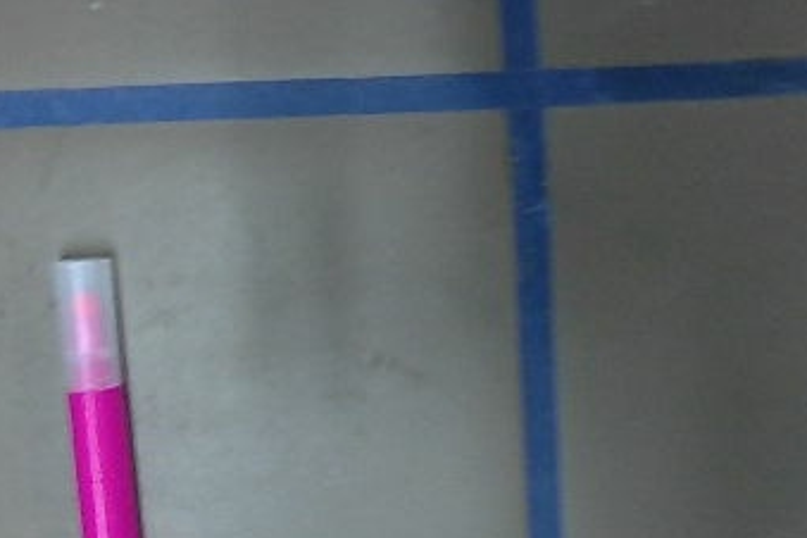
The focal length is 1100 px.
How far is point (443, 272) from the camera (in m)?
0.303
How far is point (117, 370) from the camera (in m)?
0.305
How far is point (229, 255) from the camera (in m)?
0.303
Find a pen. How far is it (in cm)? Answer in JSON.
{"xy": [84, 282], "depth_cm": 30.0}
